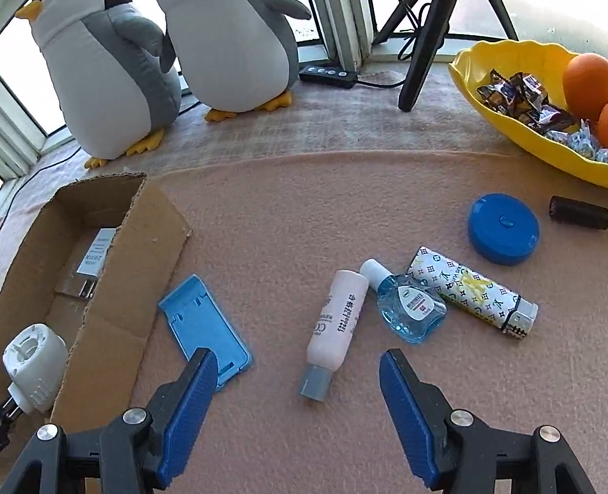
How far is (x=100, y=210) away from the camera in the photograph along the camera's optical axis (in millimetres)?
264

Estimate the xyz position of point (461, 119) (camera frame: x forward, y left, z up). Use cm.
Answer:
(25.3, -14.4, 11.9)

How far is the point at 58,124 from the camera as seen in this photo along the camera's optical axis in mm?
506

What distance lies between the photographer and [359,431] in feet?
0.471

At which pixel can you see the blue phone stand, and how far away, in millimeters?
[206, 326], 194 millimeters

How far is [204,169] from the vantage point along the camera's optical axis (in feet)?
0.948

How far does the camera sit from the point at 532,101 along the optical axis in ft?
0.660

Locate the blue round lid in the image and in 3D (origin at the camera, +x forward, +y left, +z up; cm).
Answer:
(503, 228), at (17.1, -12.4, 1.4)

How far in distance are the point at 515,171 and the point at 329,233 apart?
0.517ft

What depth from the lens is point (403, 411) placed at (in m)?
0.083

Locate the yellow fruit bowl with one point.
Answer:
(503, 111)

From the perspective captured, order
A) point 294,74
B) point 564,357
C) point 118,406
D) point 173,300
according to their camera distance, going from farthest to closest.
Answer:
1. point 294,74
2. point 173,300
3. point 118,406
4. point 564,357

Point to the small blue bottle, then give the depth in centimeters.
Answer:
(407, 308), 15.7 centimeters

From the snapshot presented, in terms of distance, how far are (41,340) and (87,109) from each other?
0.922 feet

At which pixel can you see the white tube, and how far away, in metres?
(335, 326), 0.160 metres

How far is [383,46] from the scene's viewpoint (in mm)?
324

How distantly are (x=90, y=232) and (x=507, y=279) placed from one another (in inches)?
14.59

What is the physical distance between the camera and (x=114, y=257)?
16.7cm

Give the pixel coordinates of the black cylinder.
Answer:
(579, 213)

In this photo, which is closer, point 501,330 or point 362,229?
point 501,330

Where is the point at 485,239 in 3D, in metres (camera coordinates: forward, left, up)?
(0.171, -0.110, 0.006)

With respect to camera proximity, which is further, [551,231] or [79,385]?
[551,231]

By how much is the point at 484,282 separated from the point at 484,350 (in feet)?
0.123
